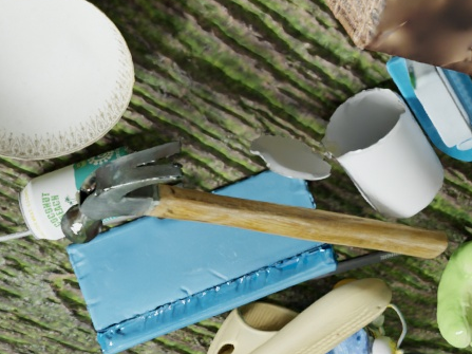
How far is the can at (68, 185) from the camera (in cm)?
81.0
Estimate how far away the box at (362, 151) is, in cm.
82.9
